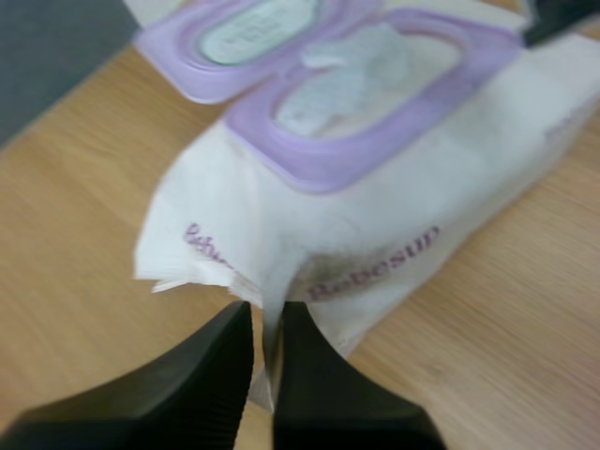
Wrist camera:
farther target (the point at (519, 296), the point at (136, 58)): The point at (136, 58).
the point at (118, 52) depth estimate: 28.7 cm.
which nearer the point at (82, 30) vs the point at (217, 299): The point at (217, 299).
